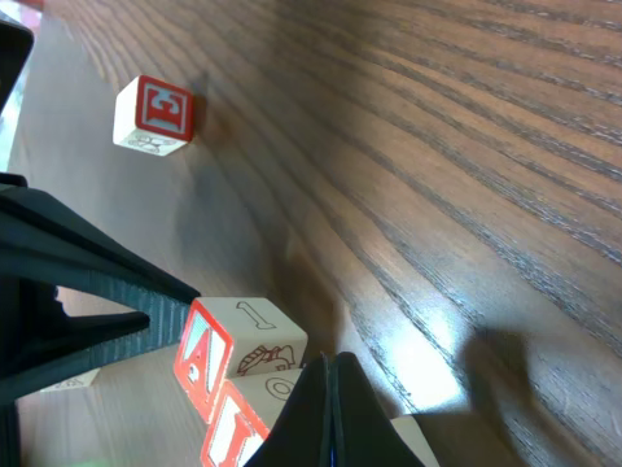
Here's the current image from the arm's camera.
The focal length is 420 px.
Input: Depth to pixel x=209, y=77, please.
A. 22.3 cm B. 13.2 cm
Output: A. 22.3 cm
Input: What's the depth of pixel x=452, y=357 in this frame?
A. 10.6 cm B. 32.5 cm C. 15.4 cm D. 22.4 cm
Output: A. 10.6 cm
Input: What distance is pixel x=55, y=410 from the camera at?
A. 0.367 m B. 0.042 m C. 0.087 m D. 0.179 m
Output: A. 0.367 m
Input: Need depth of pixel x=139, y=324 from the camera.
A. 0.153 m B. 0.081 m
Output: A. 0.153 m
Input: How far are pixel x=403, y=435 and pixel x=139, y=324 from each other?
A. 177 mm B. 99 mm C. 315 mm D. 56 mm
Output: B. 99 mm
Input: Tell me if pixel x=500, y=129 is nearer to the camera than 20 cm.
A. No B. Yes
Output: B. Yes
